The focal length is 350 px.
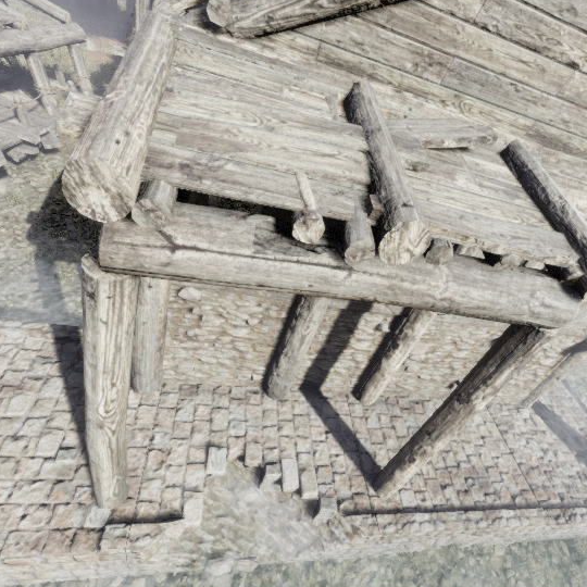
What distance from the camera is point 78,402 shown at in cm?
638

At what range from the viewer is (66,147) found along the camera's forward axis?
12.8 metres

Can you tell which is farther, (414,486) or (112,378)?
(414,486)

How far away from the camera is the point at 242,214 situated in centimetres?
281

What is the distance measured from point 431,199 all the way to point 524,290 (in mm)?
1290

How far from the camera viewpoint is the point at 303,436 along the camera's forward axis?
6973 mm

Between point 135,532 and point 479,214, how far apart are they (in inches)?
243

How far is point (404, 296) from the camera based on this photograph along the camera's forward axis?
10.2 feet

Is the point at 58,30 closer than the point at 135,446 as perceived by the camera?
No

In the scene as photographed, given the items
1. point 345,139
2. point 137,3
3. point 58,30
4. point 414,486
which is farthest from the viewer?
point 58,30

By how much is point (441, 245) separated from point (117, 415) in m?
3.85

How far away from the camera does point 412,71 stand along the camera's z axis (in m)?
3.98

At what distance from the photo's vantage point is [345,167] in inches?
121

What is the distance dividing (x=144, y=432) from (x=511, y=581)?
7919 millimetres

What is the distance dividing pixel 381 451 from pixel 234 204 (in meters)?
10.1

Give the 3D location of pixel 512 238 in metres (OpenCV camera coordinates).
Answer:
(2.09, -0.52, 3.23)

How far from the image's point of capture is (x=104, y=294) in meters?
2.79

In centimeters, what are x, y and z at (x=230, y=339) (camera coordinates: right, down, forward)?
(-115, 87, 653)

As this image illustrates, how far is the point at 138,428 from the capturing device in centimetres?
629

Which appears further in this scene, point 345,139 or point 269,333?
point 269,333

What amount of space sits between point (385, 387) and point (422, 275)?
516cm

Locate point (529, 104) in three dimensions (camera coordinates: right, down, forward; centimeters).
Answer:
(298, -237, 429)

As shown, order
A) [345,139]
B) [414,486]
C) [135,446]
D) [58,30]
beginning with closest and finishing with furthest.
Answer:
[345,139] → [135,446] → [414,486] → [58,30]
